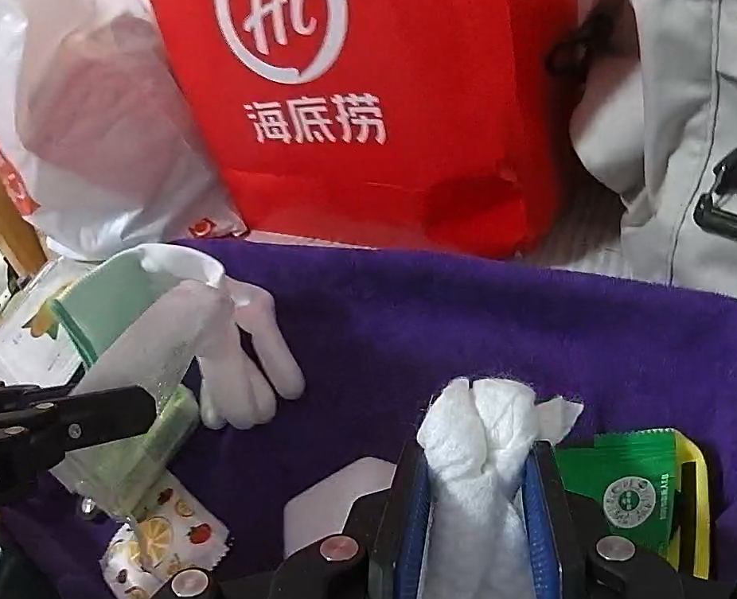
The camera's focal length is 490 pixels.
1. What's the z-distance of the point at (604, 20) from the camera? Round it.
8 inches
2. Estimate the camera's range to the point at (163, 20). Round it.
10 inches
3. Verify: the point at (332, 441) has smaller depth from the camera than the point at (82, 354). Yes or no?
yes
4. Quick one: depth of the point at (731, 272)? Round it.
6 inches
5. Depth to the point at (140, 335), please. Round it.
8 inches
